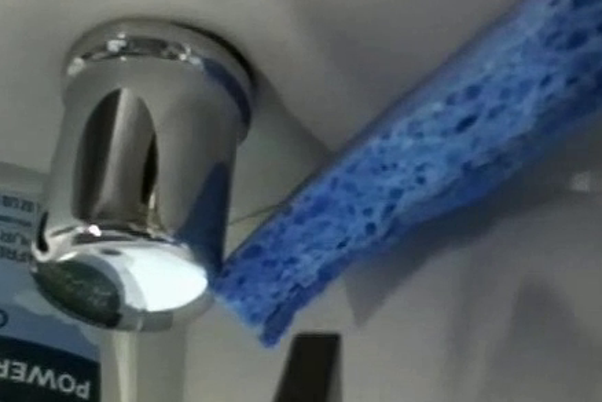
The physical width of the short chrome cylinder comes out to 40 mm.
The Euclidean distance from the short chrome cylinder at (x=150, y=164) to the blue sponge at (x=467, y=123) measures 78 mm.
The estimated depth of the blue sponge from the camera is 185 mm.
The true length of the short chrome cylinder, not its pixel size, is 73 mm.
Along the camera's viewing axis, the short chrome cylinder is 222 mm out.
